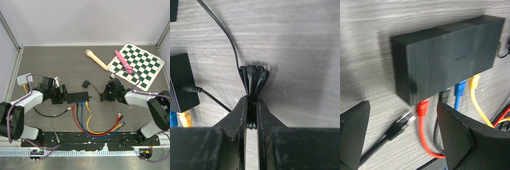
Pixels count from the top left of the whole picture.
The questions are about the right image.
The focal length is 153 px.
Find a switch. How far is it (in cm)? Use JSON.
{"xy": [446, 60], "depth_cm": 15.4}
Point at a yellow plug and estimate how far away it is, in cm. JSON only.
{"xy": [474, 82], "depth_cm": 22.5}
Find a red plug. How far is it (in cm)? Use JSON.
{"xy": [422, 106], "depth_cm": 19.6}
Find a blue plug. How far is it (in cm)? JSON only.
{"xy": [459, 88], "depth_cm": 21.4}
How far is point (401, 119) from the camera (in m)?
0.194
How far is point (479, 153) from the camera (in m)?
0.066
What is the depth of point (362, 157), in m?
0.189
